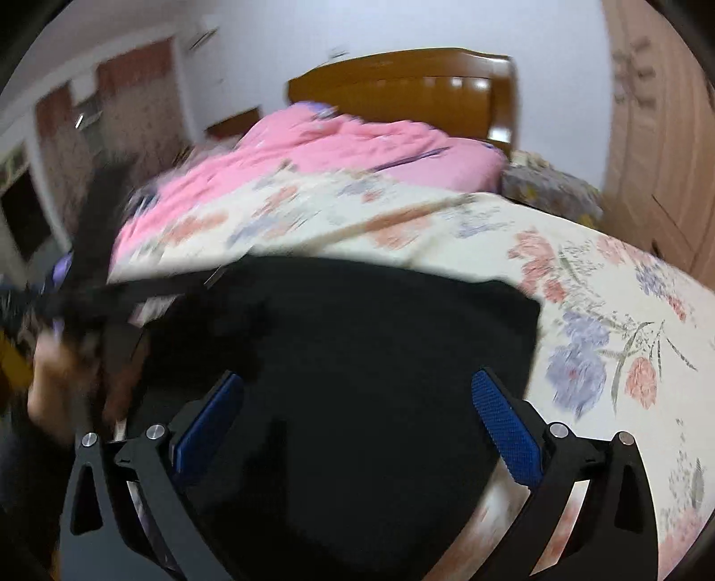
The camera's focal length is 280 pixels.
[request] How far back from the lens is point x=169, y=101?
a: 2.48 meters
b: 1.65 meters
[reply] a
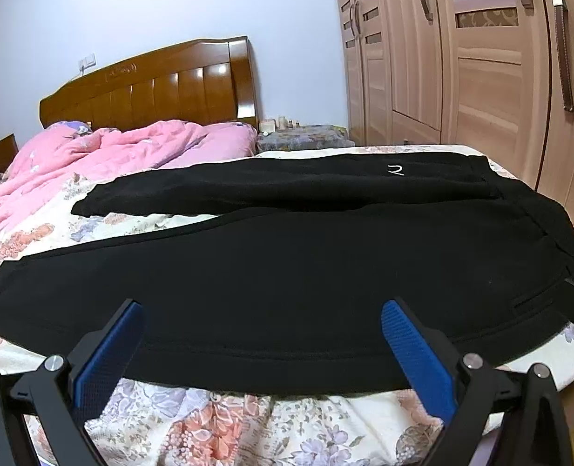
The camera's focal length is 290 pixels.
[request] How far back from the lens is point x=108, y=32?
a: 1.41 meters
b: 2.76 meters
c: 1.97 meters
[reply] a
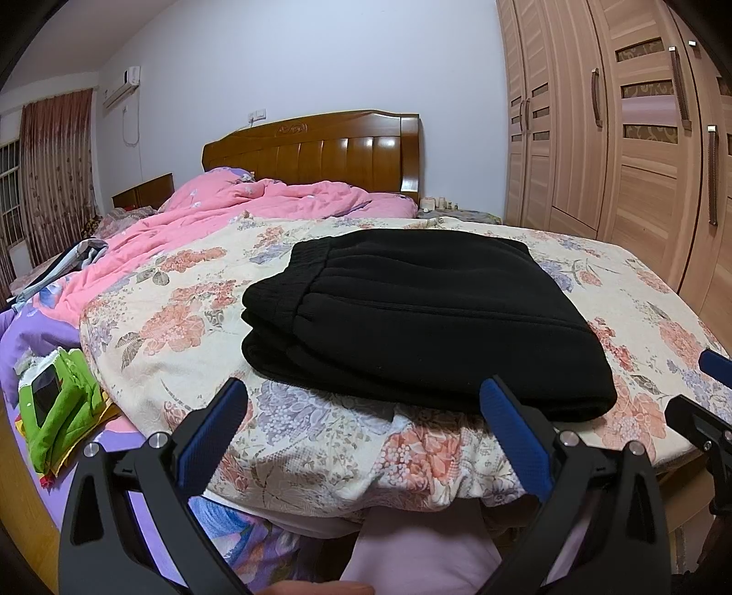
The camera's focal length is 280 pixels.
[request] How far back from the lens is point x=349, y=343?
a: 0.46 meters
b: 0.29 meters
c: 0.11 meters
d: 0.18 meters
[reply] d
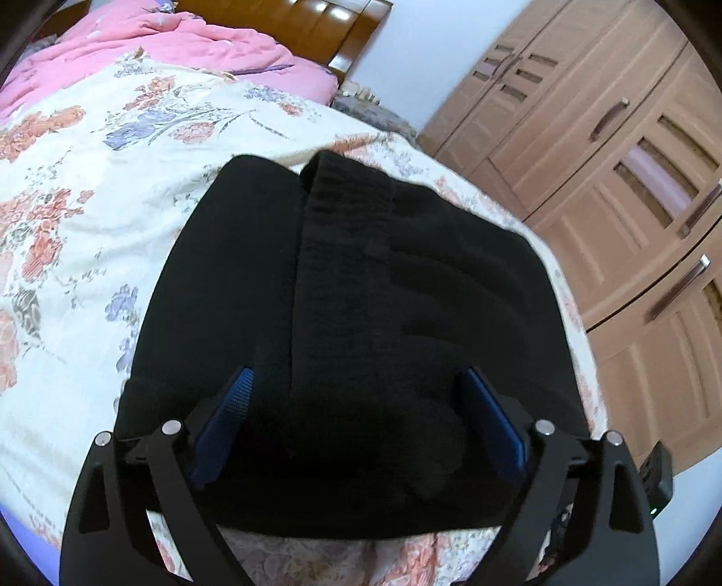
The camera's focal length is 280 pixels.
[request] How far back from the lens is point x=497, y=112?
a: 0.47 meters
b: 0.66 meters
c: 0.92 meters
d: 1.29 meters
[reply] c
